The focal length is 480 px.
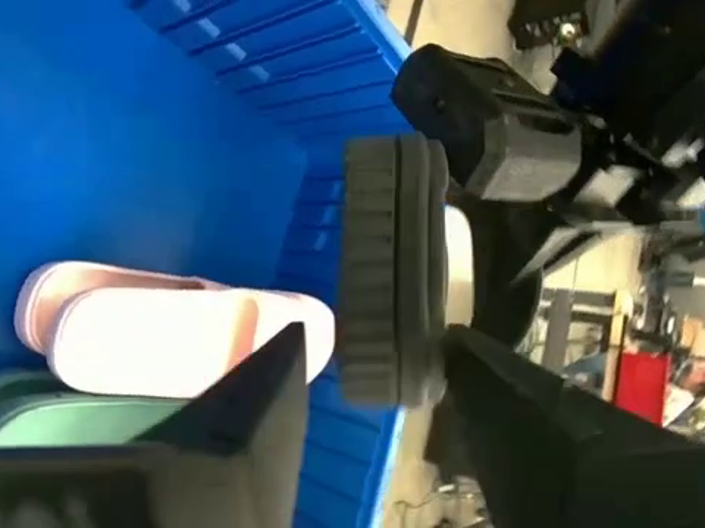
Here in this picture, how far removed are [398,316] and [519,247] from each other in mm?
130

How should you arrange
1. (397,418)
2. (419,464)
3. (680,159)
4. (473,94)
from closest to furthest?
(473,94), (680,159), (397,418), (419,464)

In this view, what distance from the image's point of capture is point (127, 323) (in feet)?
1.054

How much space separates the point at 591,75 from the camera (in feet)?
0.601

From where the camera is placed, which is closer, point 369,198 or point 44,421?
point 369,198

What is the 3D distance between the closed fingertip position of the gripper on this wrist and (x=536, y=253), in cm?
12.5

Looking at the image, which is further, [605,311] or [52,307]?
[605,311]

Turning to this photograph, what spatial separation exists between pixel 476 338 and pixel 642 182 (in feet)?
0.447

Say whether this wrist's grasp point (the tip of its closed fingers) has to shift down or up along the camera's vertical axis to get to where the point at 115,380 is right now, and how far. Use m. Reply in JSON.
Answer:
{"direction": "down", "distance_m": 0.060}

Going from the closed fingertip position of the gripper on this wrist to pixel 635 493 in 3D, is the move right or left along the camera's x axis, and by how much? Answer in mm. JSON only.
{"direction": "right", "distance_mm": 22}

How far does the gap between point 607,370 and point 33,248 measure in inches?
108.75

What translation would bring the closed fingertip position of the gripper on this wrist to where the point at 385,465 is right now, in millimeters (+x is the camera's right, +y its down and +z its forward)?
(21, 160, 315)

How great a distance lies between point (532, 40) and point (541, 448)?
3726 millimetres

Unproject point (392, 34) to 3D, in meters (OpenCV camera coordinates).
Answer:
(0.033, -0.186, 0.387)

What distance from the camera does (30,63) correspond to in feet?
1.152

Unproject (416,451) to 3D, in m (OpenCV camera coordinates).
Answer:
(0.349, 1.025, 2.640)

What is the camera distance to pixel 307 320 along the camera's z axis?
0.446m

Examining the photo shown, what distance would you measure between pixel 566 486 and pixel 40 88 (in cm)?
42.9

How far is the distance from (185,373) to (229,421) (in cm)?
31.3

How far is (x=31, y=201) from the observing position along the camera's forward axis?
355 mm

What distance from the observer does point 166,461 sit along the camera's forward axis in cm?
3.5

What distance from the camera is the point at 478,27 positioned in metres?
2.881

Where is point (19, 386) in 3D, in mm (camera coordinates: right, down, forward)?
(-219, 81, 310)

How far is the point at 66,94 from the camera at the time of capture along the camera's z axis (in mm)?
373

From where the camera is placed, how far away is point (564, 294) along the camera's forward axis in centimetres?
295.9

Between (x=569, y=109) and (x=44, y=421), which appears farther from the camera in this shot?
(x=44, y=421)

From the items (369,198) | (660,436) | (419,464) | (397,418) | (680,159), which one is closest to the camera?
(660,436)
